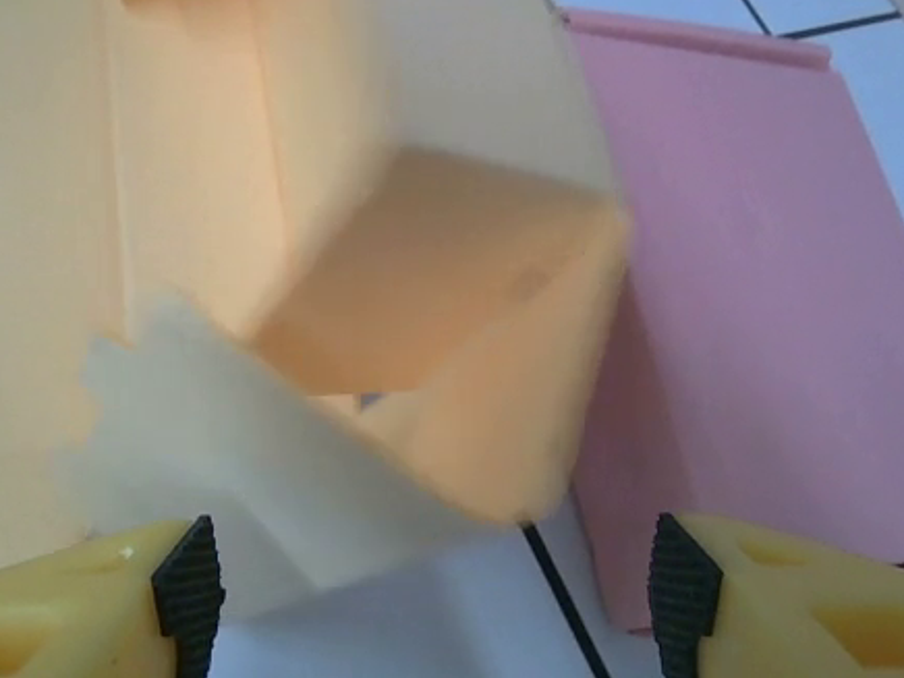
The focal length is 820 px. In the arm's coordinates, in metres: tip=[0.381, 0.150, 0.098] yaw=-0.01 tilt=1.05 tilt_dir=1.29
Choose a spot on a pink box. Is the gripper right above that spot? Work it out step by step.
Pink box: pixel (784, 388)
Going straight down, the gripper lands at: (256, 638)
Error right in the picture ≈ 0.107 m
Error up in the picture ≈ 0.051 m
Picture right, in the arm's axes = (cos(yaw), sin(yaw)) = (cos(-0.01), sin(-0.01)) = (1.000, -0.010)
Picture up, in the arm's axes = (-sin(yaw), cos(yaw)) = (0.010, 1.000)
Move = error right × picture right + error up × picture up = 0.107 × (1.000, -0.010) + 0.051 × (0.010, 1.000) = (0.108, 0.050) m
New position = tip + move = (0.381, 0.150) + (0.108, 0.050) = (0.489, 0.200) m
Distance to move = √(0.108² + 0.050²) = 0.119 m
Lined up (within 0.02 m)? 0.119 ≥ 0.02, so no
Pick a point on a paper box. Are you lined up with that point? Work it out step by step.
Paper box: pixel (268, 135)
Going straight down, the gripper lands at: (256, 638)
Error right in the picture ≈ -0.009 m
Error up in the picture ≈ 0.118 m
Picture right, in the arm's axes = (cos(yaw), sin(yaw)) = (cos(-0.01), sin(-0.01)) = (1.000, -0.010)
Picture up, in the arm's axes = (-sin(yaw), cos(yaw)) = (0.010, 1.000)
Move = error right × picture right + error up × picture up = -0.009 × (1.000, -0.010) + 0.118 × (0.010, 1.000) = (-0.008, 0.118) m
New position = tip + move = (0.381, 0.150) + (-0.008, 0.118) = (0.373, 0.268) m
Distance to move = √((-0.008)² + 0.118²) = 0.118 m
Lined up (within 0.02 m)? 0.118 ≥ 0.02, so no
